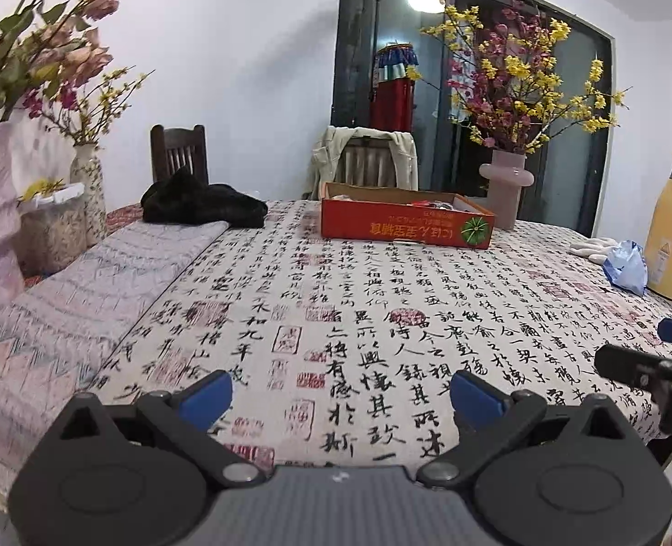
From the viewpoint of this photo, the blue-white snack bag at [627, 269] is 462 mm away.
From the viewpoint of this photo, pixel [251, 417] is 212 mm away.
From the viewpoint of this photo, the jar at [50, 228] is 369 mm away.
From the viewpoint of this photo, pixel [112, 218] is 674 mm away.
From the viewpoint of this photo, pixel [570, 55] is 1848 mm away.
